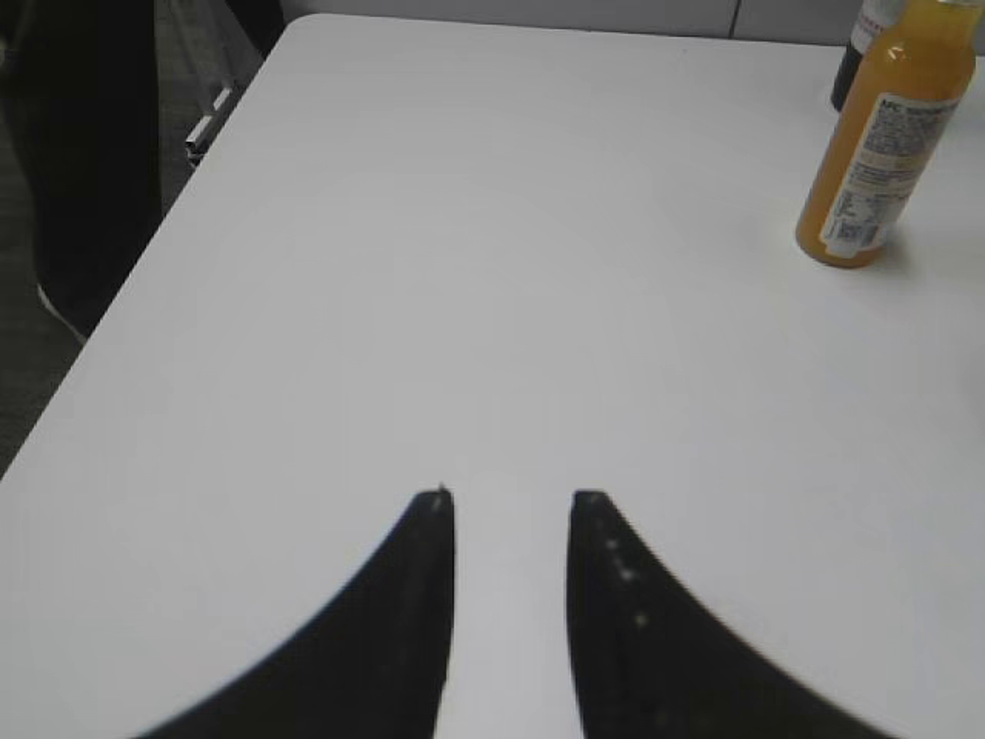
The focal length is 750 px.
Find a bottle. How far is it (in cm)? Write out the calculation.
Location: (918, 68)
Edges: (847, 101), (932, 146)
Span in pixels = √((932 − 847)² + (146 − 101)²) = 96 px
Physical span ≈ 5.1 cm
Distance = focal length × physical span ÷ span in pixels = 750 × 5.1 ÷ 96 = 39.8 cm
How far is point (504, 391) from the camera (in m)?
0.43
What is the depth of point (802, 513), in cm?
37.7
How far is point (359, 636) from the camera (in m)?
0.08
